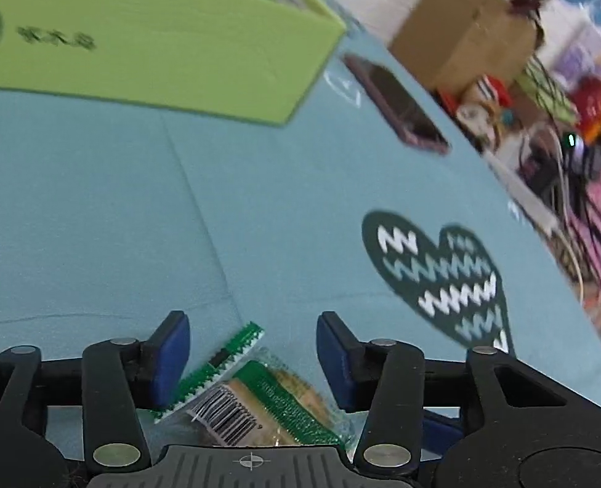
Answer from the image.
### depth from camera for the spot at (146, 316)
roughly 18.5 centimetres

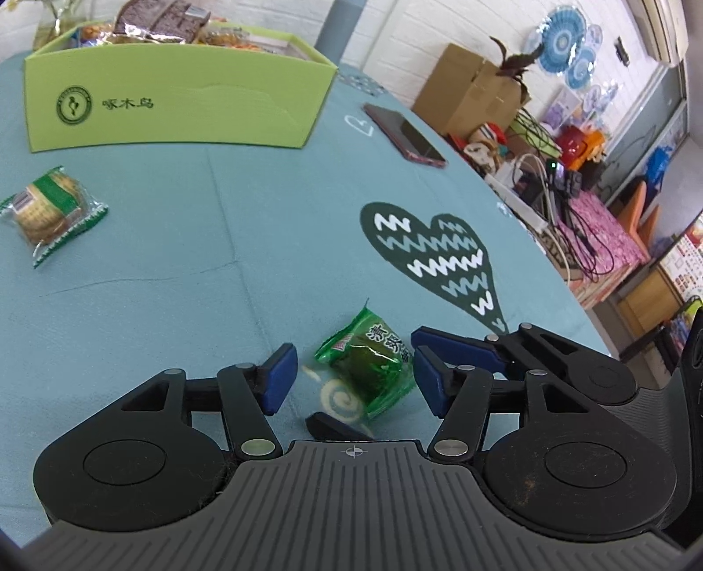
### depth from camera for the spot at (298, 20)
roughly 55.2 centimetres

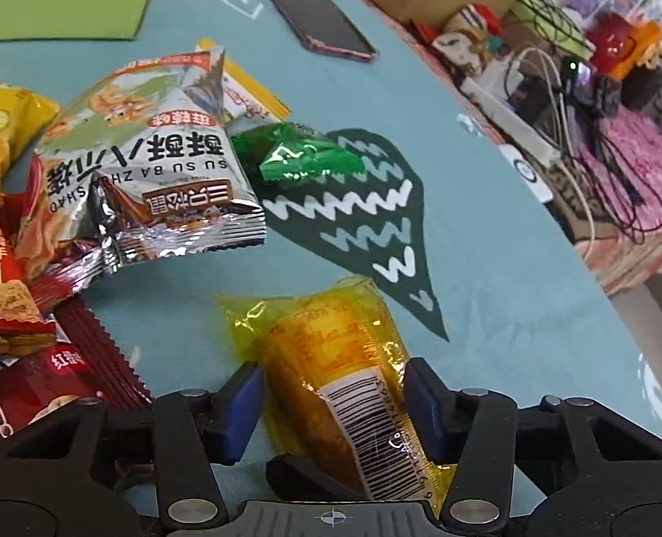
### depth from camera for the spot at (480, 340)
roughly 24.8 centimetres

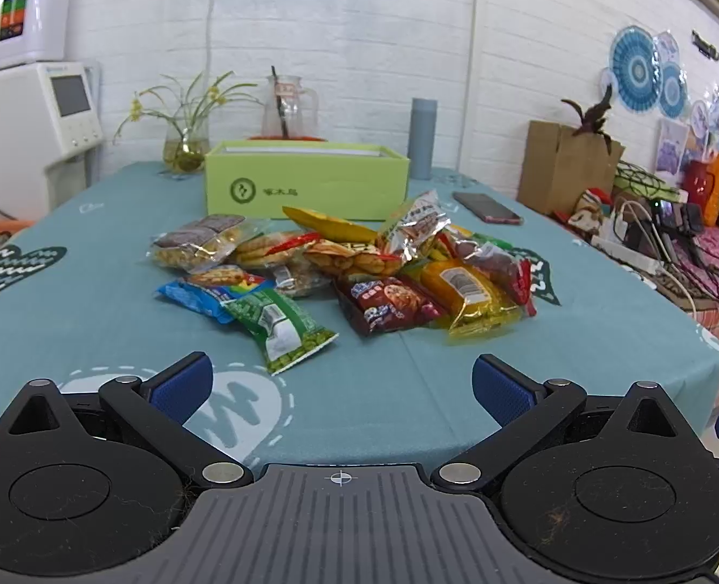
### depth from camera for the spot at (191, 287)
roughly 31.3 centimetres

